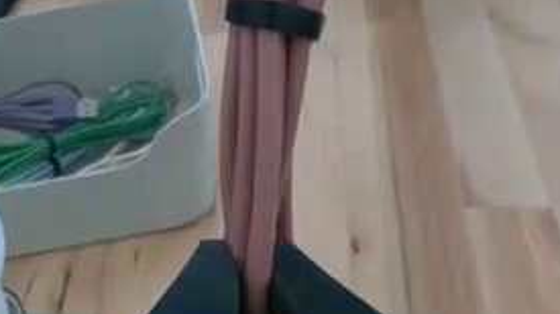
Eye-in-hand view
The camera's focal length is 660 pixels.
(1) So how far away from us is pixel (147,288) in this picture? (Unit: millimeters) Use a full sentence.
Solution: Pixel (147,288) appears at a camera distance of 339 millimeters.
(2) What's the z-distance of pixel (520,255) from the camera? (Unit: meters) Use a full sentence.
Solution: The camera sees pixel (520,255) at a depth of 0.344 meters.
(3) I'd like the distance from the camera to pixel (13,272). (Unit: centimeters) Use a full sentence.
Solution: In camera coordinates, pixel (13,272) has a depth of 35.0 centimeters.
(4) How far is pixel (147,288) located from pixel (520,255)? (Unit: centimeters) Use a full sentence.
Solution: The distance separating pixel (147,288) and pixel (520,255) is roughly 18.8 centimeters.
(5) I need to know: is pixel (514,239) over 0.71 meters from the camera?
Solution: no
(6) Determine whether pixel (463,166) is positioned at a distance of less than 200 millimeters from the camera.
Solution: no
